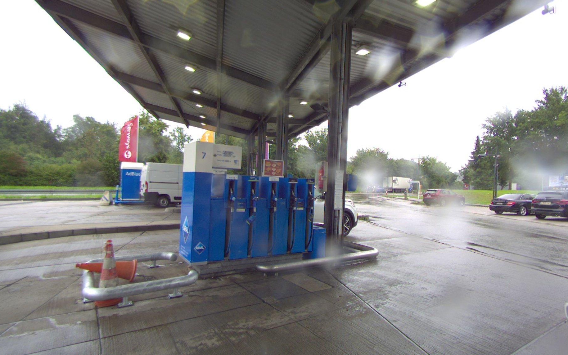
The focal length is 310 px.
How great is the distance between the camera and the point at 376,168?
75.9 m

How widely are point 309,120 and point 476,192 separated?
30.4 metres

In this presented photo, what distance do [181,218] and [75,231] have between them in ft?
16.4

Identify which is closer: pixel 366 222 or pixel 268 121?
pixel 366 222

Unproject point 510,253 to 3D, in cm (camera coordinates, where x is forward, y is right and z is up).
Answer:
(688, 510, -166)

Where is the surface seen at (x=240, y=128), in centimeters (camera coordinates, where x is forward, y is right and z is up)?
(2320, -329, 357)

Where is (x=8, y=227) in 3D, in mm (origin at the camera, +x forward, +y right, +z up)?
(7826, -7077, -1242)

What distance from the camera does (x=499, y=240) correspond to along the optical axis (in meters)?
8.51

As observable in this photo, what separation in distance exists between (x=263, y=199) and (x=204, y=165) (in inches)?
46.6

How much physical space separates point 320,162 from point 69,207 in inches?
555

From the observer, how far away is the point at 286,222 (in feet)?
18.2

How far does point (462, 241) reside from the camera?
8.24 meters

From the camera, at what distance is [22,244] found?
6.68 m

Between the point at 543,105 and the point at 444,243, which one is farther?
the point at 543,105

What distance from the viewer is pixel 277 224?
17.7 ft

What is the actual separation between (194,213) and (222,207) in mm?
457

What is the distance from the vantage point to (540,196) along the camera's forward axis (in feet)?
55.9

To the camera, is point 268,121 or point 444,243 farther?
point 268,121

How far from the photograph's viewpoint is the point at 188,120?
81.0 feet

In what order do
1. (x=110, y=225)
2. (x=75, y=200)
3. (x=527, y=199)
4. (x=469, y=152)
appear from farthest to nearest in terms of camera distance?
(x=469, y=152)
(x=75, y=200)
(x=527, y=199)
(x=110, y=225)

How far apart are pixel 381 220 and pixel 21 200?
66.1ft

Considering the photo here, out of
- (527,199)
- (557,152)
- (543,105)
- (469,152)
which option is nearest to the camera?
(527,199)

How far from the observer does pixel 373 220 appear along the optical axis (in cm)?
1235
